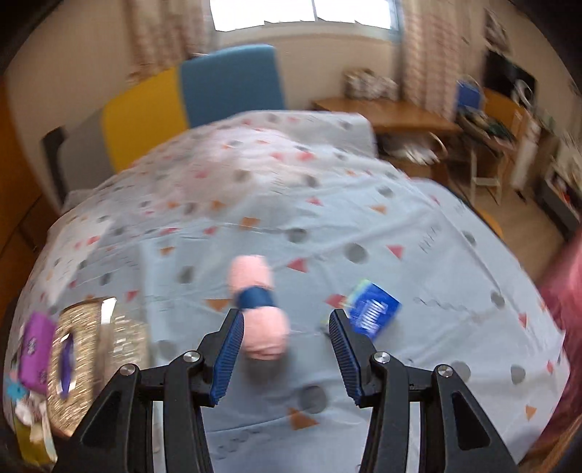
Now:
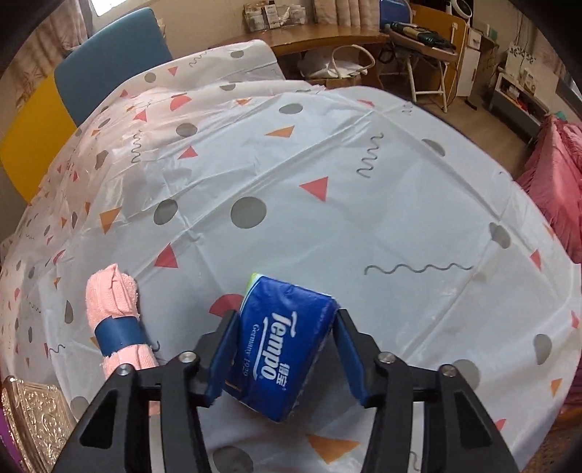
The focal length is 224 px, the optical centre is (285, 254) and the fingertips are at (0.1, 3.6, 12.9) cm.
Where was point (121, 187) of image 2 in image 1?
[263, 205]
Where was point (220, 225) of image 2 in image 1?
[337, 256]
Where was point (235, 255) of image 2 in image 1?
[346, 275]
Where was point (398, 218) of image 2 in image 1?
[437, 276]
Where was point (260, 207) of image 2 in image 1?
[362, 252]
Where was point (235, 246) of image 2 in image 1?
[346, 270]
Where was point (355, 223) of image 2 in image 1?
[413, 274]
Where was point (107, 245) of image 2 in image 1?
[240, 240]
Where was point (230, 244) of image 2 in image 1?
[343, 268]
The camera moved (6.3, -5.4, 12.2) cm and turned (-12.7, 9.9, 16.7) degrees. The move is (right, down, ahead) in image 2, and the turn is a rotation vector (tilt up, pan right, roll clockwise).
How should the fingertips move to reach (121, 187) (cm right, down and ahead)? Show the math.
Match in image 1: (263, 205)
Lens distortion: too large to triangulate
Estimated depth ≈ 20.1 cm
Right of the camera ≈ -19.2 cm
Down from the camera ≈ -7.8 cm
From the fingertips = (right, down, depth) − fingertips = (-19.2, -7.8, 20.1) − (0.1, 3.6, 12.9) = (-19.3, -11.4, 7.2) cm
If I closed now, would that point be between the fingertips? no
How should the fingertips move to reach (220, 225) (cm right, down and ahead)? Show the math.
Match in image 1: (337, 256)
Lens distortion: small
With the camera's turn undone = (337, 256) rotated by (12.7, -9.9, -16.7) degrees = (290, 197)
Shift in x = 290 − 220 = 70 px
Pixels from centre = 290 − 285 = 5 px
Depth = (focal length × move right − pixels from centre × move ahead) ÷ shift = (224 × 6.3 − 5 × 12.2) ÷ 70 = (1411.2 − 61) ÷ 70 = 1350.2 ÷ 70 = 19.3 cm
Right of the camera ≈ -5.8 cm
Down from the camera ≈ -2.6 cm
From the fingertips = (right, down, depth) − fingertips = (-5.8, -2.6, 19.3) − (0.1, 3.6, 12.9) = (-5.9, -6.2, 6.4) cm
If I closed now, would that point be between the fingertips? no
